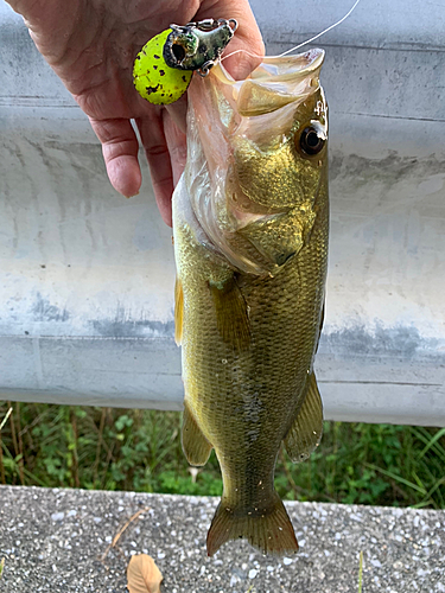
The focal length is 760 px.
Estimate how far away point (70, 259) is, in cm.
60.2
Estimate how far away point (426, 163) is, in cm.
53.5
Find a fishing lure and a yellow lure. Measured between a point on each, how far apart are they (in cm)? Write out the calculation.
Fishing lure: pixel (179, 58), depth ≈ 41.3 cm
Yellow lure: pixel (158, 74), depth ≈ 42.4 cm
Gap in the image plane ≈ 1.3 cm
Depth gap = 42.4 − 41.3 = 1.1 cm
Distance = √(gap in the image plane² + depth gap²) = √(1.3² + 1.1²) = 1.7 cm
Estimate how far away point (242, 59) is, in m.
0.469
